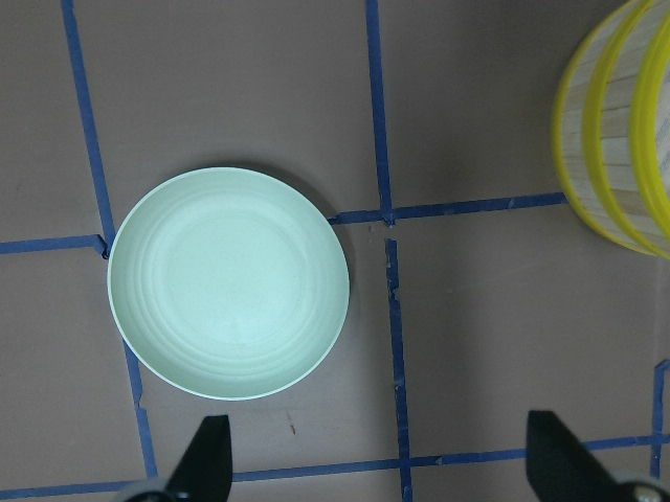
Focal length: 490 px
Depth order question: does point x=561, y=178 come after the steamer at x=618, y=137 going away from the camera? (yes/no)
yes
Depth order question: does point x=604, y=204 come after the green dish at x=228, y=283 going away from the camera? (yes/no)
no
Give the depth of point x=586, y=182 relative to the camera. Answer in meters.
about 0.37 meters
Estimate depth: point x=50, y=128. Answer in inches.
about 16 inches
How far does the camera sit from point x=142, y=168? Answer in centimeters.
about 41 centimeters
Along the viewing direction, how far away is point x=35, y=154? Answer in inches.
about 16 inches
